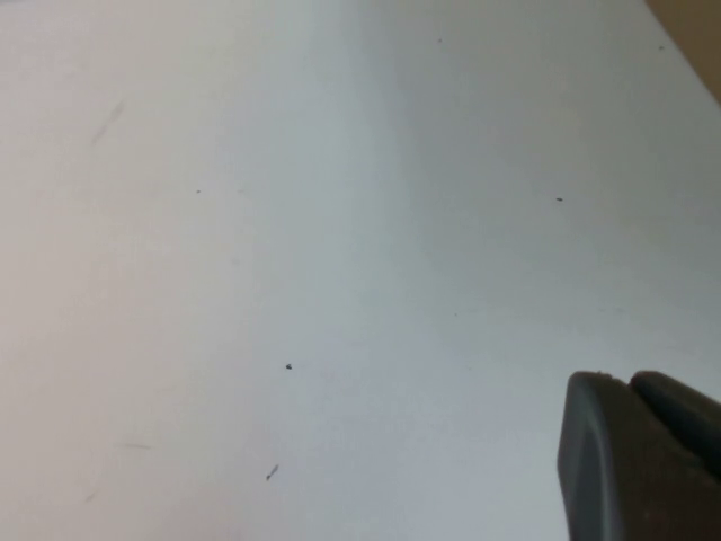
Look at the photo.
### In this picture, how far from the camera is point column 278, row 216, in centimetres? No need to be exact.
Approximately 29 centimetres.

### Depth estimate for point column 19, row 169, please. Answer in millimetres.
Approximately 323 millimetres.

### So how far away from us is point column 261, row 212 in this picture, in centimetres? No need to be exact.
Approximately 30 centimetres.

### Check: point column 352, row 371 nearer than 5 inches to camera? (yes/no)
No.

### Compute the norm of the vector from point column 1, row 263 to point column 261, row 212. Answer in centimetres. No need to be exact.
Approximately 11 centimetres.

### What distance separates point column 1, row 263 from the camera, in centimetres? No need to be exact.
Approximately 29 centimetres.

